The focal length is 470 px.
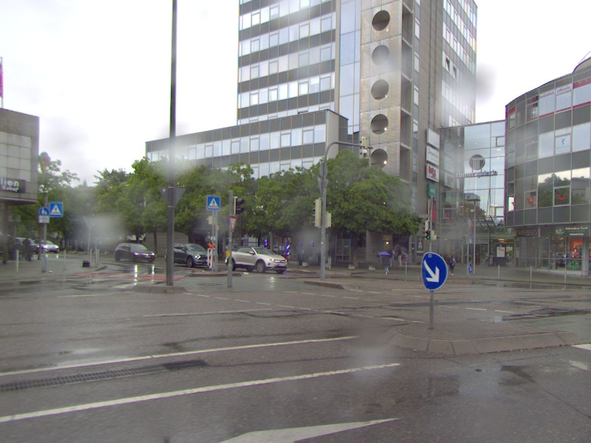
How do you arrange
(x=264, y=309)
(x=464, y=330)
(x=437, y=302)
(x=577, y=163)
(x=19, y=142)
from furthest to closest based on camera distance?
(x=577, y=163)
(x=19, y=142)
(x=437, y=302)
(x=264, y=309)
(x=464, y=330)

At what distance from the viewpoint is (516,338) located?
7.22m

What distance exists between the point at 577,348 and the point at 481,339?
1576mm

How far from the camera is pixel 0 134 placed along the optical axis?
81.4 ft

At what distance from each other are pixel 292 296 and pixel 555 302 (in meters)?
7.91

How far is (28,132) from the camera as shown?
26.0 metres

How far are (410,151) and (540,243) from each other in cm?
1935

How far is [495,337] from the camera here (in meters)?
7.07

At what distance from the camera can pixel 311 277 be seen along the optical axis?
59.0 ft

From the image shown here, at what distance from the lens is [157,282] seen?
1358 centimetres

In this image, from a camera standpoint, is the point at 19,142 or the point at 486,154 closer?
the point at 19,142

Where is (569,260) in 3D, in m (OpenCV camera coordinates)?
(23.91, 3.27, 40.70)

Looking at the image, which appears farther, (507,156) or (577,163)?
(507,156)

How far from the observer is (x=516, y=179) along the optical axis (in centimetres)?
5483

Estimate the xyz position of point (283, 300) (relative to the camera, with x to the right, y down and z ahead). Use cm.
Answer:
(-30, 198, 1197)

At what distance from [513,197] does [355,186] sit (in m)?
23.9

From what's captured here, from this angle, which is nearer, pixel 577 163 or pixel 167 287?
pixel 167 287

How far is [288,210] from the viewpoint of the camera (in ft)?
140

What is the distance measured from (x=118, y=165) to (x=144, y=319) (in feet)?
251

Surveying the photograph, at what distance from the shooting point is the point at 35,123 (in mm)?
26285

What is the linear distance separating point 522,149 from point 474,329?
138ft

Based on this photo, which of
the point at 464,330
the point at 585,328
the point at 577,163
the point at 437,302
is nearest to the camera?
the point at 464,330

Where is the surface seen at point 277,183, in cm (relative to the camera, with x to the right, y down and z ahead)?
(-191, -371, 4810)
